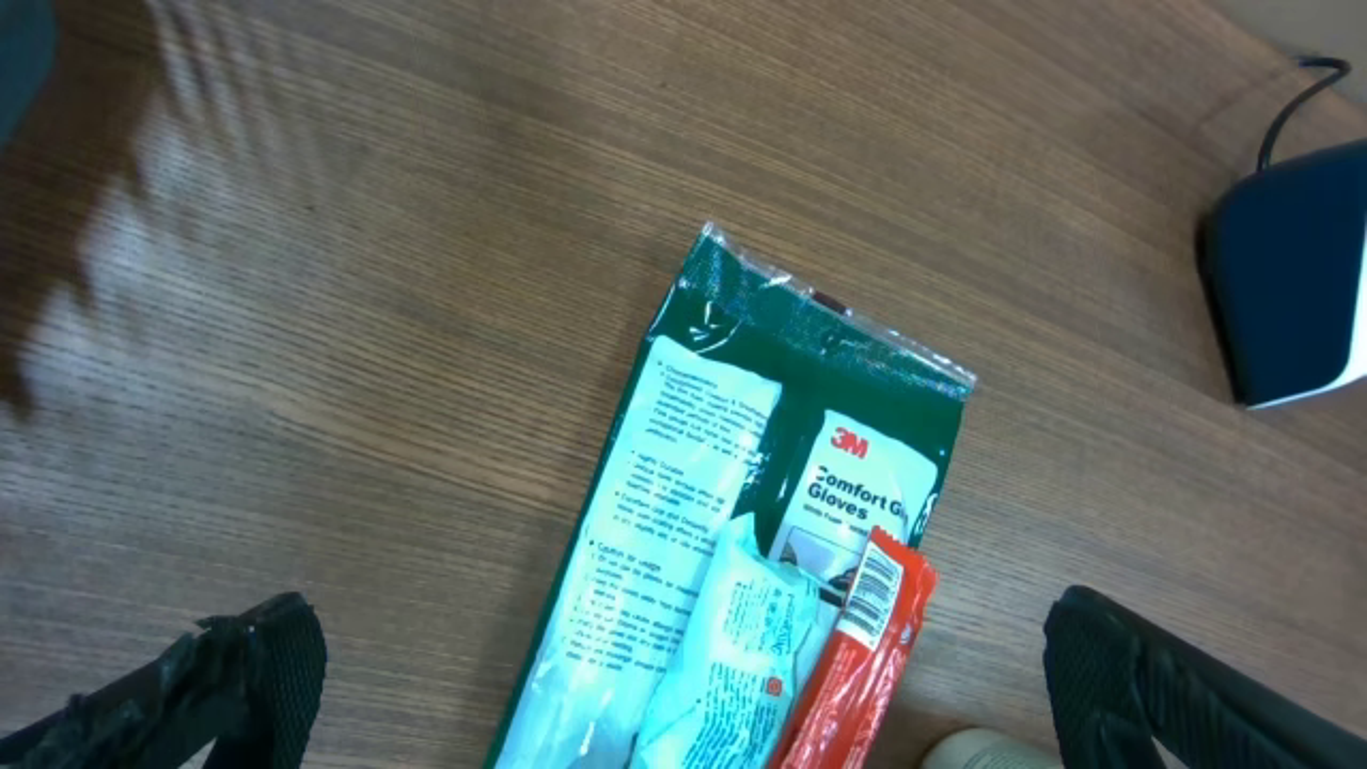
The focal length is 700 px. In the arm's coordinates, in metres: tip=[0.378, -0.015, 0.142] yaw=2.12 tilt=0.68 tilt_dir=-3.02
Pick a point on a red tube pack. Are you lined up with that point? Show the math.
Red tube pack: pixel (846, 695)
Going straight down, the gripper lands at: (540, 548)
Gap right in the image ~ 0.091 m
Gap up in the image ~ -0.044 m
Image right, in the arm's axes = (cos(yaw), sin(yaw)) = (cos(2.12), sin(2.12)) = (-0.522, 0.853)
Image up, in the arm's axes = (-sin(yaw), cos(yaw)) = (-0.853, -0.522)
Move = gap right * image right + gap up * image up = 0.091 * (-0.522, 0.853) + (-0.044) * (-0.853, -0.522) = (-0.010, 0.101) m
New position = tip + move = (0.378, -0.015) + (-0.010, 0.101) = (0.368, 0.086) m
Length of the move = sqrt((-0.010)**2 + 0.101**2) = 0.101 m
Lined up (within 0.02 m)? 0.101 >= 0.02, so no
